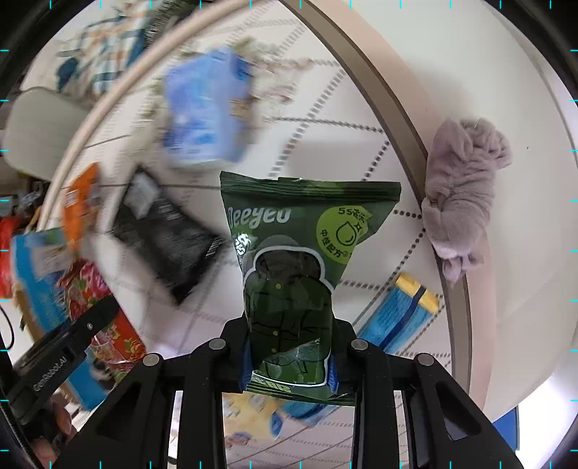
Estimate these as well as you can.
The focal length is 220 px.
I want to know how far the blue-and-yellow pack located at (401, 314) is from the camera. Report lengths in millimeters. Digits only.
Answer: 123
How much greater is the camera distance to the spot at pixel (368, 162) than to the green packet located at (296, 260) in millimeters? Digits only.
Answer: 37
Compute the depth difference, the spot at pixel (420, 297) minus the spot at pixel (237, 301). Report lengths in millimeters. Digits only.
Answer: -25
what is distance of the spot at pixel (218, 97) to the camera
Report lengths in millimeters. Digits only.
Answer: 99
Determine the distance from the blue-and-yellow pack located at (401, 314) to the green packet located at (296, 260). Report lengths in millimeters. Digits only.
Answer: 91
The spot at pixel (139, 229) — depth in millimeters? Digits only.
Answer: 150
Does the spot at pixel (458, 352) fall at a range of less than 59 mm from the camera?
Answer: no
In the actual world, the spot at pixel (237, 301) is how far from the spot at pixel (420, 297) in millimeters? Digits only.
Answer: 120
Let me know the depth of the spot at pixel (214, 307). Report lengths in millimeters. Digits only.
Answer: 149
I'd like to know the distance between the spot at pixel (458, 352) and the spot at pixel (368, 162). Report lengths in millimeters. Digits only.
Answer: 155
